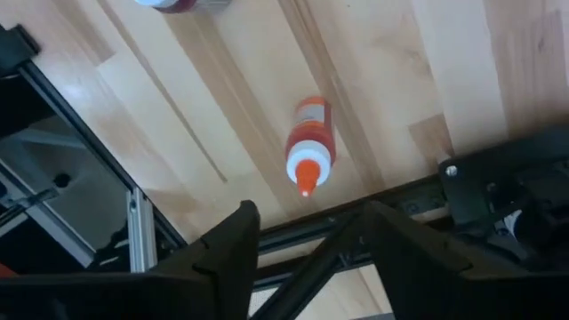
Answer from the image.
the black frame rail at column 498, row 178 offset from gripper (L/R) (m; count right as positive)	0.168
estimated depth of the orange bottle at column 308, row 145 (m)	0.181
fingers to the black frame rail at column 498, row 178 forward along the approach axis (m)	0.125
